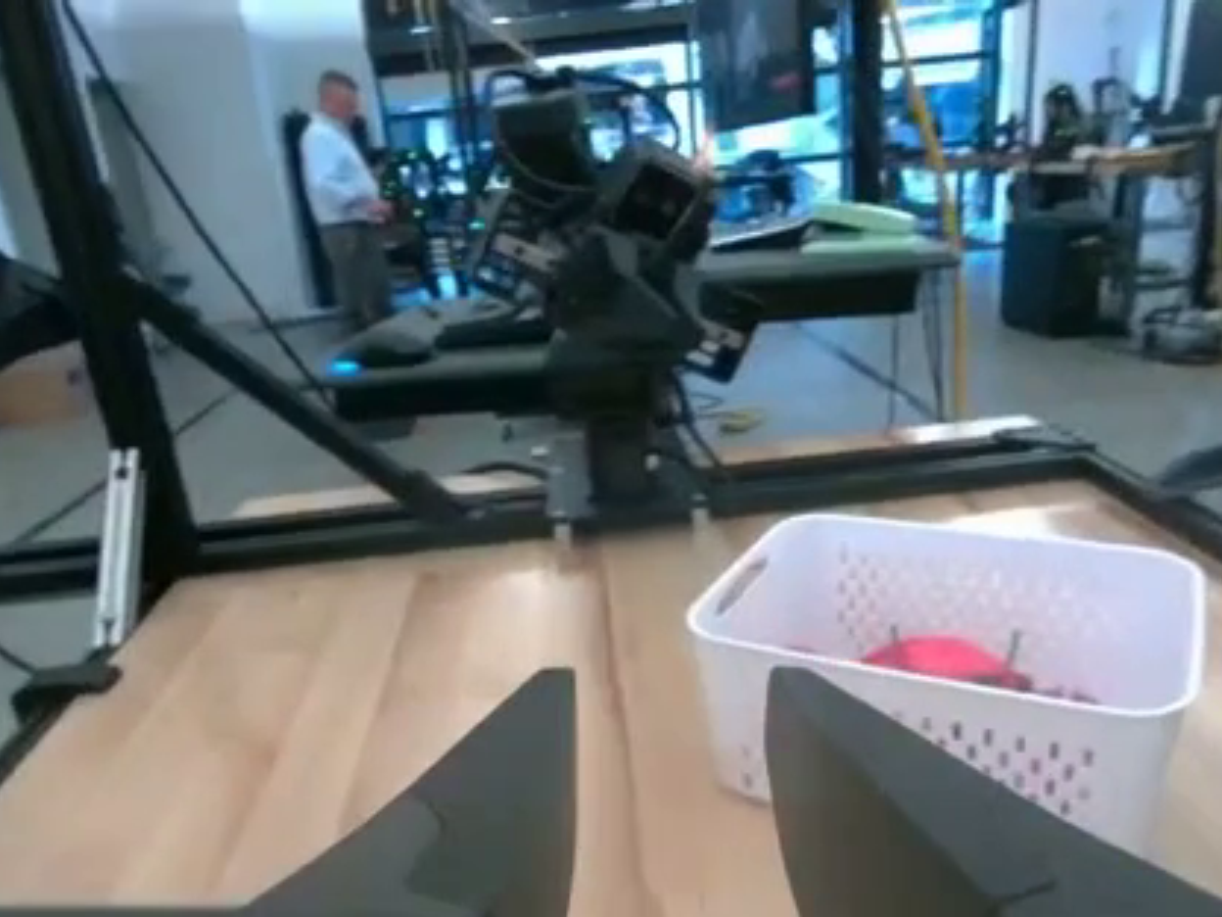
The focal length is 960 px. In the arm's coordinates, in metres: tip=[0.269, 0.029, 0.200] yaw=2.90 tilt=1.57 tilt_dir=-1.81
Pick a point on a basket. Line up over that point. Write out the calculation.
Basket: pixel (847, 583)
Going straight down, the gripper lands: below the image
Error right in the image: about 0.105 m
Error up in the image: about 0.374 m
Image right, in the arm's axes = (cos(yaw), sin(yaw)) = (cos(2.90), sin(2.90)) = (-0.971, 0.239)
Image up, in the arm's axes = (-sin(yaw), cos(yaw)) = (-0.239, -0.971)
Move = error right * image right + error up * image up = 0.105 * (-0.971, 0.239) + 0.374 * (-0.239, -0.971) = (-0.191, -0.338) m
Target = tip + move = (0.269, 0.029) + (-0.191, -0.338) = (0.078, -0.309) m
Length of the move = sqrt((-0.191)^2 + (-0.338)^2) = 0.388 m
Lined up already (within 0.02 m)? 0.388 >= 0.02, so no
